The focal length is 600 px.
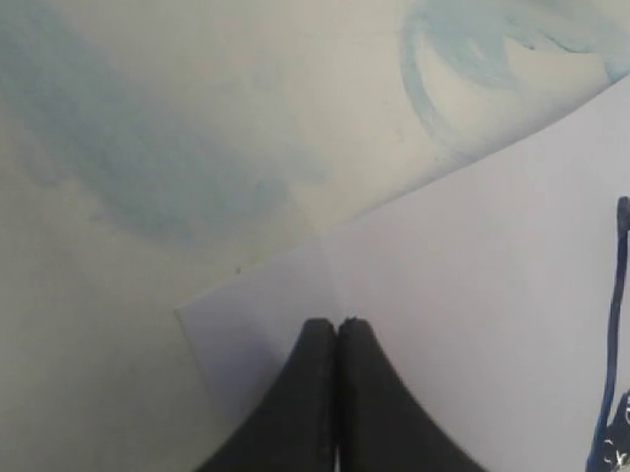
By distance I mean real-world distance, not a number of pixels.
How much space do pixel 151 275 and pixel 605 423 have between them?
139 millimetres

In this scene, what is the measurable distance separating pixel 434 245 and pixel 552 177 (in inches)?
2.16

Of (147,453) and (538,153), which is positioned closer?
(147,453)

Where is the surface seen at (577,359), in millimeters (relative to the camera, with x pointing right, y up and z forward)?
(74, -35, 172)

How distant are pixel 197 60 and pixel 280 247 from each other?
0.135ft

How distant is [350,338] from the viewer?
106 mm

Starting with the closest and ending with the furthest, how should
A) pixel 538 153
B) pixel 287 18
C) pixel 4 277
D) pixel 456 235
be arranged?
pixel 4 277 → pixel 287 18 → pixel 456 235 → pixel 538 153

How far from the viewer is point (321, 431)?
8.0 cm

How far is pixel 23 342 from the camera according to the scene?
0.096m

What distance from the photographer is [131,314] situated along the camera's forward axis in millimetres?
106

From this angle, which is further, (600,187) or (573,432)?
(600,187)

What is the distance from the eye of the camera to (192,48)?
0.118 m

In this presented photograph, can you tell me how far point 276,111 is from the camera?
0.127m

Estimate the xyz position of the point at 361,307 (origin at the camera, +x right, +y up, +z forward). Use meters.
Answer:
(0.010, -0.016, 0.133)

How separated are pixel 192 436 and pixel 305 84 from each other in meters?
0.075

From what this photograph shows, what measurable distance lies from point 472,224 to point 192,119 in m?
0.078

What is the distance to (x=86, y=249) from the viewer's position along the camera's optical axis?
0.337ft

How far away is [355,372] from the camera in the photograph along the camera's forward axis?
0.094 m

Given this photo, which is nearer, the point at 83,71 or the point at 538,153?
the point at 83,71

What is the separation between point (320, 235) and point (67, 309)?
0.052 meters

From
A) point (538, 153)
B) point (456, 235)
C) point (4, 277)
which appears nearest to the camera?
point (4, 277)

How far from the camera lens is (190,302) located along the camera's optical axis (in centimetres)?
11.1

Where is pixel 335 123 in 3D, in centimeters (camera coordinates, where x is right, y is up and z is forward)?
(0.5, 2.6, 13.5)
